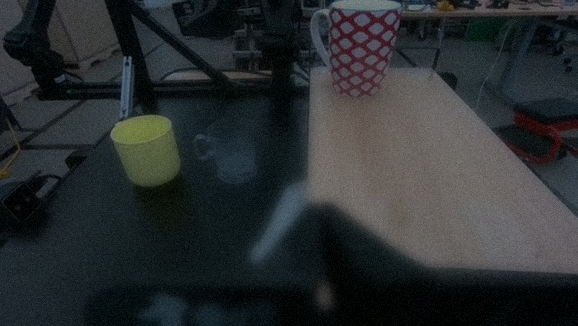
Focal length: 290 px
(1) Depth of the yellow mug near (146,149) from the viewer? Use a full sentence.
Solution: Measured from the camera, the yellow mug near (146,149) is 421 mm away.
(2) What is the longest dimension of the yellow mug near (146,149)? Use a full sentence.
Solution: Based on the photo, the length of the yellow mug near (146,149) is estimated at 116 mm.
